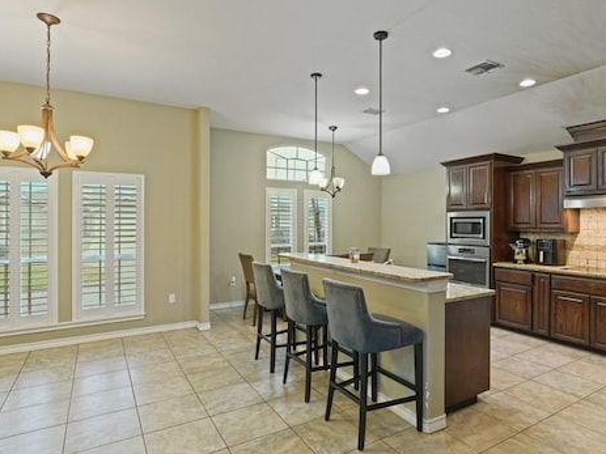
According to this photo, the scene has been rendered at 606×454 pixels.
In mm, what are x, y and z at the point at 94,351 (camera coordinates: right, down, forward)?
(-2406, 1453, 4628)

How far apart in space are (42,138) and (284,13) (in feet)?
6.93

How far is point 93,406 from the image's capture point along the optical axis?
324 cm

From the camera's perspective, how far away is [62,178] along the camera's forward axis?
487cm

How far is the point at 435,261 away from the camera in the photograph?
6192mm

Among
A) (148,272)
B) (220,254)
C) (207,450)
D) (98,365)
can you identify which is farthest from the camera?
(220,254)

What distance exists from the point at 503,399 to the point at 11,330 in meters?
5.25

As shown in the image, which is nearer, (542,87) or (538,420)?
(538,420)

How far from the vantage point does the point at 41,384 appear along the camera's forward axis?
147 inches

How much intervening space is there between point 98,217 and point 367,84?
3.70m

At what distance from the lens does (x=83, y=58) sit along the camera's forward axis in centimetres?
396

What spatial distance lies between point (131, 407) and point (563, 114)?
219 inches

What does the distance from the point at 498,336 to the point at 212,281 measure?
4.48 meters

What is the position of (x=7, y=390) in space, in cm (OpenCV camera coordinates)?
(-262, 146, 360)

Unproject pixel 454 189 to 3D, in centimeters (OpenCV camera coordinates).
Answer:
(241, -60, 588)

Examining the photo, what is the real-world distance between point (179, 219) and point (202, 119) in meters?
1.43

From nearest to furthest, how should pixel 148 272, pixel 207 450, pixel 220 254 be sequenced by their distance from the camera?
pixel 207 450 → pixel 148 272 → pixel 220 254

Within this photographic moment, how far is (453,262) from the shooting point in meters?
5.80

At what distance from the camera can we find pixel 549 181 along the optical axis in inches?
194

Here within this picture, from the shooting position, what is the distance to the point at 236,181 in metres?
6.76

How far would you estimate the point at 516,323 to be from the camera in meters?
4.93

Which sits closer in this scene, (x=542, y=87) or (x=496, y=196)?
(x=542, y=87)

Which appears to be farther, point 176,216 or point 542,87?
point 176,216
